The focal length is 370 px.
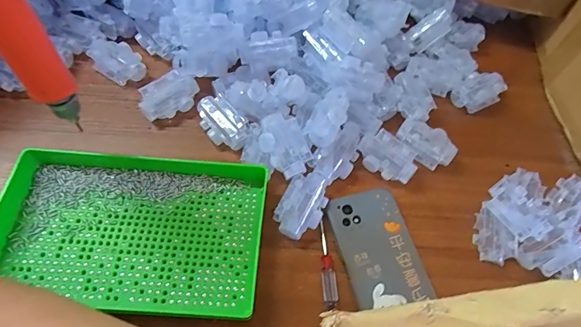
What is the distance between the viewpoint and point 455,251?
38.9 cm

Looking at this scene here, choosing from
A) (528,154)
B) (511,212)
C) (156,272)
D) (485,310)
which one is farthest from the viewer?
(528,154)

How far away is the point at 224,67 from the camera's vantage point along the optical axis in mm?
463

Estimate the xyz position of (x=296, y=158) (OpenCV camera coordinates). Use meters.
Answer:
(0.006, -0.005, 0.392)

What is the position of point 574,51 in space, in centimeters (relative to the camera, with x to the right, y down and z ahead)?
(35.5, -13.9, 44.6)

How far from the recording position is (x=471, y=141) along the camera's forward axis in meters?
0.456

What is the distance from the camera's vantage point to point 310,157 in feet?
1.321

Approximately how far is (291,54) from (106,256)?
0.300 meters

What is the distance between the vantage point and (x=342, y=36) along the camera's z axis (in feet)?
1.411

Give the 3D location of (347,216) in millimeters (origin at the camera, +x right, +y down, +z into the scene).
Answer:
(61, 57, 391)

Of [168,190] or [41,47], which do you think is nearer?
[41,47]

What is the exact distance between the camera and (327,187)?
0.412m

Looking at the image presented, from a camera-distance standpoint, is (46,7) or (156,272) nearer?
(156,272)

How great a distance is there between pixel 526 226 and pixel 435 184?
0.102 m

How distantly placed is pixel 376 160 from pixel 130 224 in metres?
0.268

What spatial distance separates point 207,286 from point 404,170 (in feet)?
0.784

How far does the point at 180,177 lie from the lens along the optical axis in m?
0.396

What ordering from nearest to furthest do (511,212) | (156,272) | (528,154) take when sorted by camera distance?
(156,272), (511,212), (528,154)

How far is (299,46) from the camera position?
1.538ft

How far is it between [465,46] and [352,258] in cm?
35.2

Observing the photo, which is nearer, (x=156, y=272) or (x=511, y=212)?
(x=156, y=272)

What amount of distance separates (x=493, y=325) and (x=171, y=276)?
0.275 metres

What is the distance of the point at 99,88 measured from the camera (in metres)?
0.473
